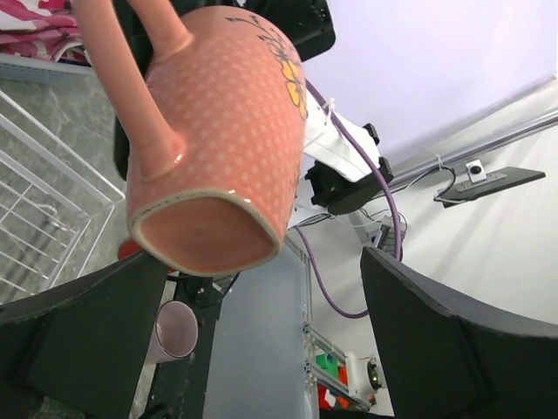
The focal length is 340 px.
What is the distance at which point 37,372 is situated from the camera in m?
0.068

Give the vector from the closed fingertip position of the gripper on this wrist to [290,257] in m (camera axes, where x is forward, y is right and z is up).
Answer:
(1.030, 0.050, -0.138)

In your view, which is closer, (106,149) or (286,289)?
(106,149)

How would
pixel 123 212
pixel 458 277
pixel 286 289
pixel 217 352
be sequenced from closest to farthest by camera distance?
pixel 123 212, pixel 217 352, pixel 286 289, pixel 458 277

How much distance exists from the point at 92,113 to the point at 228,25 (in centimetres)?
62.5

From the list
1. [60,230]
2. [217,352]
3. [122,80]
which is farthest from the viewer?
[217,352]

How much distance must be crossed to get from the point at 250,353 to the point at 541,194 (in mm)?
1063

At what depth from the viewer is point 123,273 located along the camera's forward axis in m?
0.106

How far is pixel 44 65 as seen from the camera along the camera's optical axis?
475mm

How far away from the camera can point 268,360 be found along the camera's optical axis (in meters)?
0.848

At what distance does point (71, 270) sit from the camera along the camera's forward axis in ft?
1.653

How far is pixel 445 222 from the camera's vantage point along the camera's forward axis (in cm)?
120.3

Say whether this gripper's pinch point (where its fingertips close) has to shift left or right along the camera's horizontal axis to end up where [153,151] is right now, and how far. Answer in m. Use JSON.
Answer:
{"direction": "left", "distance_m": 0.032}

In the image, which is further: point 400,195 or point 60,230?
point 400,195

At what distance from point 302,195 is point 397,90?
43.0 centimetres

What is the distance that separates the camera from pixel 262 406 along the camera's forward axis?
762 millimetres

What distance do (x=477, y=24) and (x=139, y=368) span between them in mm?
889

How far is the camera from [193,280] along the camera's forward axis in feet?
2.327

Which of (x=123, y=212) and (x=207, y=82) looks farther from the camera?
(x=123, y=212)

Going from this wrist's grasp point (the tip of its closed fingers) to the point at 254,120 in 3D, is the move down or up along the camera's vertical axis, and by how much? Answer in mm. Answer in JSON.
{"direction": "up", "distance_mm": 50}

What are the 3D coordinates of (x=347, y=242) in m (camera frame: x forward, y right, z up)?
(1.316, 0.268, -0.117)

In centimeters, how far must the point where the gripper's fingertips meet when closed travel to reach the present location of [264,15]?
19.6

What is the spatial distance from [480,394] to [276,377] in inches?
34.25

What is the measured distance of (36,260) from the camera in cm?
46.7

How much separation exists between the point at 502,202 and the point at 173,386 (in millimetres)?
1149

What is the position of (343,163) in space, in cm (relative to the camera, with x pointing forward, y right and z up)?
(45.4, 8.8, 6.4)

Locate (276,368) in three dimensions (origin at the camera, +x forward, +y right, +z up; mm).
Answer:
(861, -3, -397)
